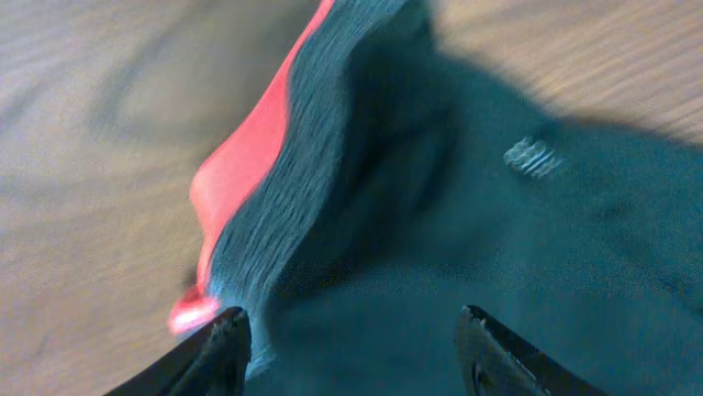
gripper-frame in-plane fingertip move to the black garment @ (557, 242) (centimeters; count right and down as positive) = (11, 3)
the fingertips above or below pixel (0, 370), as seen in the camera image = above
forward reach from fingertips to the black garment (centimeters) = 9
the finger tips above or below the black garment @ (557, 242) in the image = below
